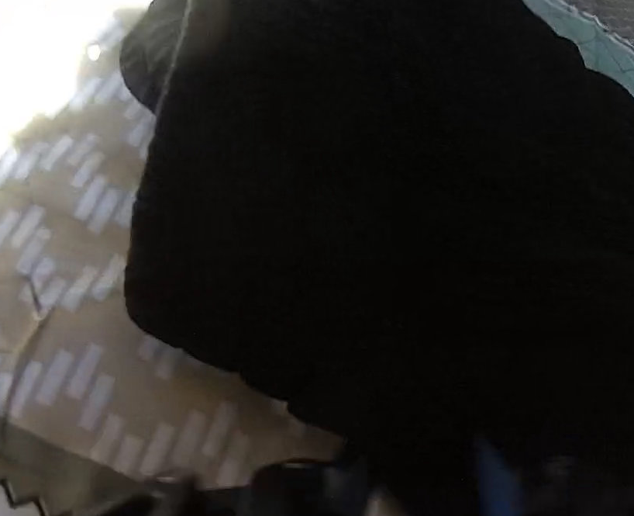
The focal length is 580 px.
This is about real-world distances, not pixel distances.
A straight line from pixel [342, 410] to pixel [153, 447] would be 0.05 meters long.
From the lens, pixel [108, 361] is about 0.15 meters away.
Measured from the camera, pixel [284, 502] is 0.09 meters away.
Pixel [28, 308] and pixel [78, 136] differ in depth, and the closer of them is pixel [28, 308].
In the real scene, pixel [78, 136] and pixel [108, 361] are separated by 0.08 meters, point to point.
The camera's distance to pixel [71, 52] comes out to 0.20 meters.
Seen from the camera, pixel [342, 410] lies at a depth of 0.16 meters.
